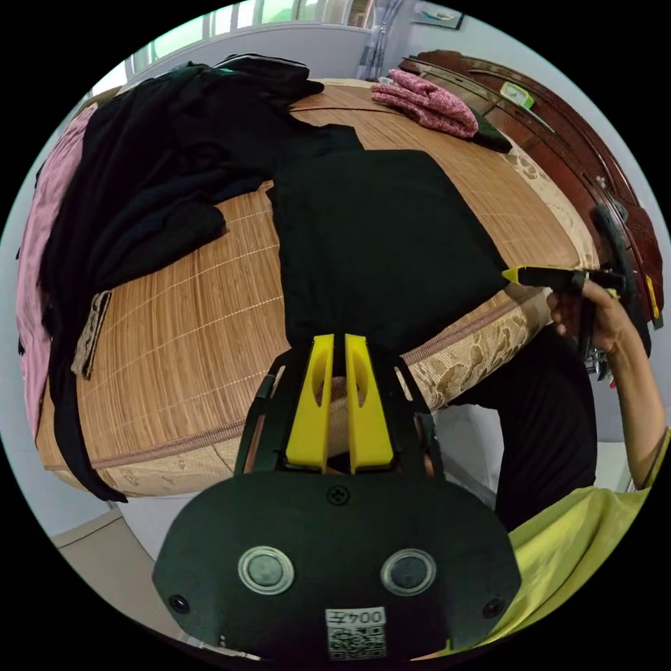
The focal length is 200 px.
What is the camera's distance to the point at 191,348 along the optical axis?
7.63 inches

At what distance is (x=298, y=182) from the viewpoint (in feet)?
0.685

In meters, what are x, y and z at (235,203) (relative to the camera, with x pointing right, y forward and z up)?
(-0.166, 0.249, 0.225)

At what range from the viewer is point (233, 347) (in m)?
0.200

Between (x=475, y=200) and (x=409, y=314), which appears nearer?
(x=409, y=314)

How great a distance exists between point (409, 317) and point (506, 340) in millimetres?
204

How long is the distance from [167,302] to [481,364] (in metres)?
0.446

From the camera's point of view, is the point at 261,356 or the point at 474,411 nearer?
the point at 261,356

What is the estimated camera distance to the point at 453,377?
0.227 meters

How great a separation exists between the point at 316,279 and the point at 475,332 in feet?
0.729

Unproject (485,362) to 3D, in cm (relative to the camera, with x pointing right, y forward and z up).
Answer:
(22.0, 24.2, -3.0)

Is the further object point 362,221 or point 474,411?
point 474,411

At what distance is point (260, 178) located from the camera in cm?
25.6

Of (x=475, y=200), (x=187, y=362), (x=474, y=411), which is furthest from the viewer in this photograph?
(x=474, y=411)

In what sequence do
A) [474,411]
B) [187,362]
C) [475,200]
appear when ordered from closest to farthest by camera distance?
[187,362] < [475,200] < [474,411]

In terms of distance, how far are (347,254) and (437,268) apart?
0.355 feet

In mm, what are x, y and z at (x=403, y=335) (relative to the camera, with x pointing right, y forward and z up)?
(69, 196, 7)

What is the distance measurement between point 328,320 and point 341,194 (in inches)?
6.53

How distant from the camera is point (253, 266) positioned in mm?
226

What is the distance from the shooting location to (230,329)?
0.671ft

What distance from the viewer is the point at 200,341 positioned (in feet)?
0.646

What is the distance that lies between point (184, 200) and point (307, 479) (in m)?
0.377

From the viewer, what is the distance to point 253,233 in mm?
239
